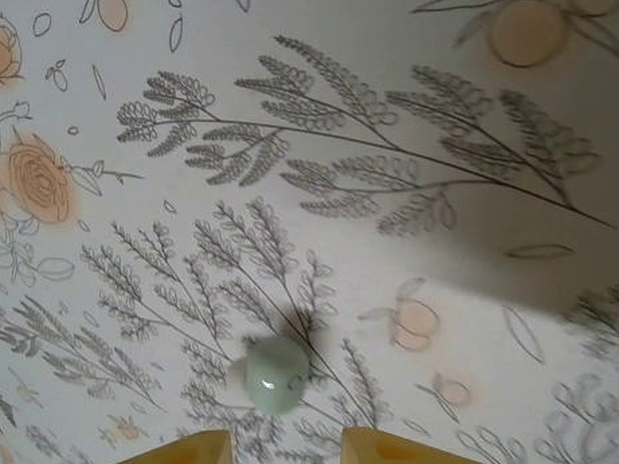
From where this photo was taken, how far away is the spot at (246, 425) in mm? Tell me briefly. -> Close to 159 mm.
Is the separation between the spot at (12, 358) and the camera under 500 mm? (yes/no) -> yes
Range to the spot at (614, 459) in mm? Tell me briefly. -> 109 mm from the camera.
Which is closer to where the photo was taken from, the spot at (44, 134) or the spot at (427, 30)? Tell me briefly. -> The spot at (427, 30) is closer to the camera.
Depth of the spot at (54, 385) from the viewer in mm? Tell me briefly. -> That's 206 mm.
Estimate depth: the spot at (177, 227). Measure in mm. Tell me briefly. -> It's about 139 mm away.
distance from the spot at (12, 358) to the spot at (54, 385) in mm? Tell me briefly. -> About 25 mm, straight-line.
